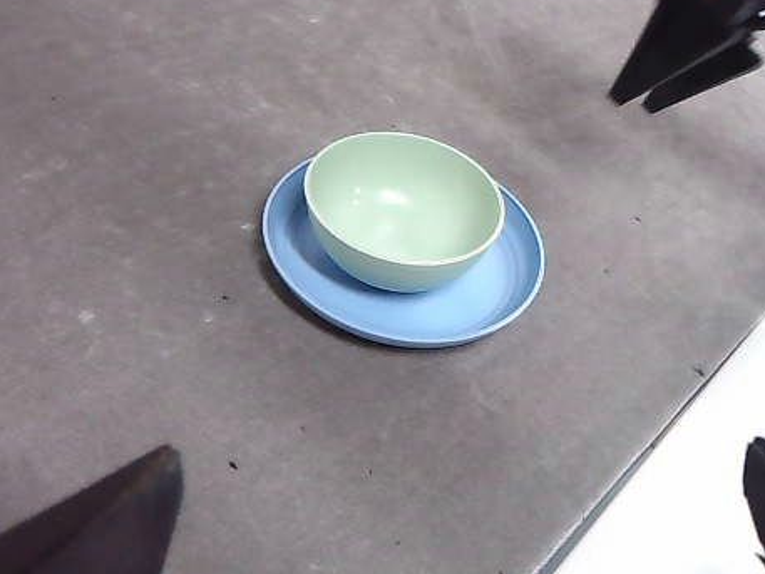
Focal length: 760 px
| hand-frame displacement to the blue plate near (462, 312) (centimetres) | left 0.3; down 13.1; forward 37.4 |
